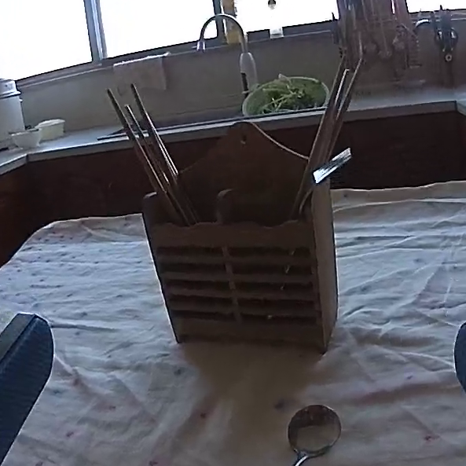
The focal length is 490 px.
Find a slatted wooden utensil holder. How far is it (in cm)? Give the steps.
Position in the image: (233, 281)
Opposite edges: (233, 125), (245, 340)
Span in pixels = √((245 − 233)² + (340 − 125)²) = 215 px
True span ≈ 18.7 cm
Depth = focal length × true span / span in pixels = 490 × 18.7 / 215 = 42.6 cm
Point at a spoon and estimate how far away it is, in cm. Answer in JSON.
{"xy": [317, 427], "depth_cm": 27.3}
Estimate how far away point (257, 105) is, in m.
1.678
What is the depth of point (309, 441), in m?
0.269
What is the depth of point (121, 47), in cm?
220.6
